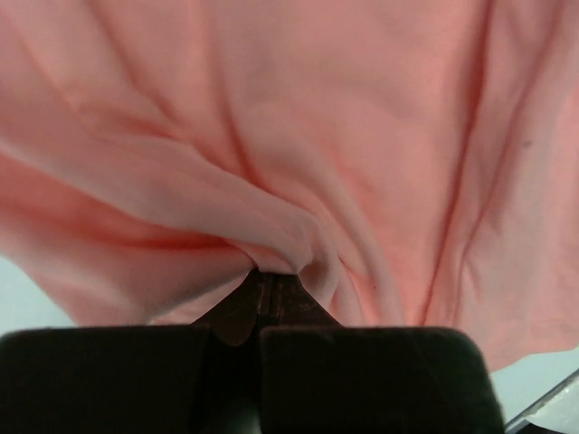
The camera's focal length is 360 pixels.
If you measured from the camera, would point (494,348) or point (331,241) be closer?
point (331,241)
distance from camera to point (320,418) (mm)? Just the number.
29
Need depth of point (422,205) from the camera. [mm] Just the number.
149
